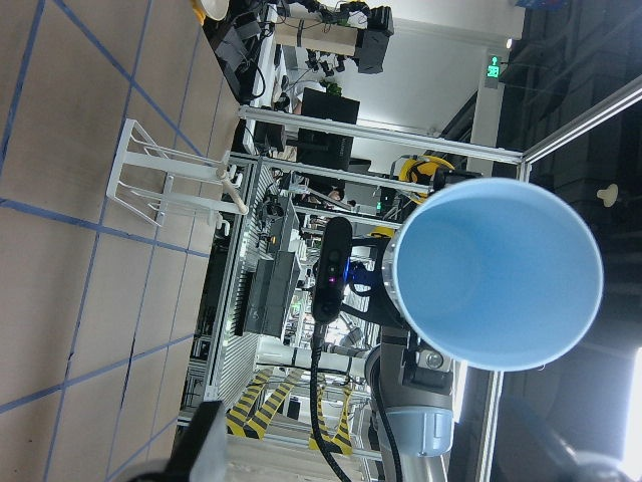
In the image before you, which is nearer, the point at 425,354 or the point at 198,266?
the point at 425,354

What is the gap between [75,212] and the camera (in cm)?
64.6

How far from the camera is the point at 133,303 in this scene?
2.987 feet

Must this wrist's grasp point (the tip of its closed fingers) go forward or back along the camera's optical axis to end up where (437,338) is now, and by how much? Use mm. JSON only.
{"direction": "forward", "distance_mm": 69}

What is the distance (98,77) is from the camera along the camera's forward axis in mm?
644

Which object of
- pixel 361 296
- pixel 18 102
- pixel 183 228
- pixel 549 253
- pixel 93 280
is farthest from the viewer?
pixel 183 228

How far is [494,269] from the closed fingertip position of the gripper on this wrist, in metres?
0.131

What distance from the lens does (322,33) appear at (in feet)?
7.467

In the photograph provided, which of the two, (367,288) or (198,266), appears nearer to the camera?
(367,288)

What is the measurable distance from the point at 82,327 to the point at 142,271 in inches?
8.43

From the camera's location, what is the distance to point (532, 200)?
0.211m

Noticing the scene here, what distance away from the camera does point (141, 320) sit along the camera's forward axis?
969 mm

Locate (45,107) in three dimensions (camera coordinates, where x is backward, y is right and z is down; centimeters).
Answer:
(-54.4, -32.6, -15.8)

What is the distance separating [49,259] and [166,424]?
819mm

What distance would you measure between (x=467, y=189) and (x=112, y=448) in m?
0.974

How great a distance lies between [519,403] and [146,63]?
2.676 ft

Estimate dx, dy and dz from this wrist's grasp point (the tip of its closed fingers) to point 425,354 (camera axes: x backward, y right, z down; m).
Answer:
(-0.223, 0.072, 0.035)

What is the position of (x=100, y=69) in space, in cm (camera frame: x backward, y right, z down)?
(-64.6, -31.0, -24.1)

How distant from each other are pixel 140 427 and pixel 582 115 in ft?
4.163

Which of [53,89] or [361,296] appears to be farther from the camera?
[53,89]

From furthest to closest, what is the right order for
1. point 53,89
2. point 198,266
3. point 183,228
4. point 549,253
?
point 198,266
point 183,228
point 53,89
point 549,253

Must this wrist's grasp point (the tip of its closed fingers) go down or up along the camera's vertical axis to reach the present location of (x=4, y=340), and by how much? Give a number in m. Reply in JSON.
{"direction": "down", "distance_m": 0.058}

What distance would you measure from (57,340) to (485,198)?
0.649m

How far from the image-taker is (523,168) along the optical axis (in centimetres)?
142.0

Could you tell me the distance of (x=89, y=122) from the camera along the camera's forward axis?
641mm

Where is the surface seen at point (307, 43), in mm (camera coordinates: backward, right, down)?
(-2316, -81, -991)

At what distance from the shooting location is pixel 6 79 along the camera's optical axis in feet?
1.554
